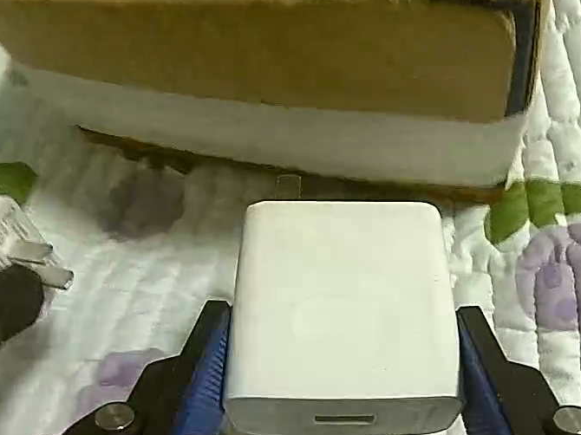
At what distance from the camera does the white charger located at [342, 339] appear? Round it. Approximately 11 cm
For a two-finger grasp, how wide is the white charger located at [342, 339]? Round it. Approximately 5 cm
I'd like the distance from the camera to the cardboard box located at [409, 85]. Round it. Approximately 15 cm
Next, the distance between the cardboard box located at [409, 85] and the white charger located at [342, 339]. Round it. Approximately 8 cm
